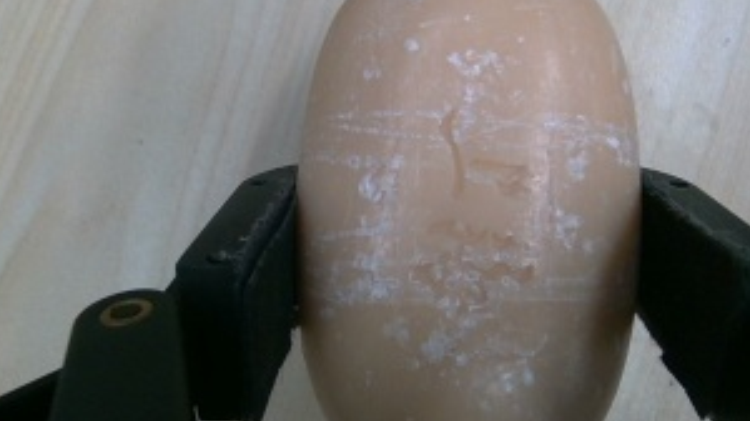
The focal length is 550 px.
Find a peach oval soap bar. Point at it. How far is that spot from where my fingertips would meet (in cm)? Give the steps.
Where the fingertips would meet: pixel (463, 201), depth ≈ 11.2 cm
Peach oval soap bar: pixel (470, 164), depth ≈ 7.3 cm
Forward = object depth − fingertip depth = 7.3 − 11.2 = -3.9 cm
Right of the fingertips ≈ -0.3 cm
Down from the fingertips ≈ -0.7 cm
Total distance = √(forward² + right² + down²) = √((-3.9)² + (-0.3)² + (-0.7)²) = 4.0 cm
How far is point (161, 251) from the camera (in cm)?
13.2
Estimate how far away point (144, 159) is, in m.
0.133
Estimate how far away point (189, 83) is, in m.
0.134
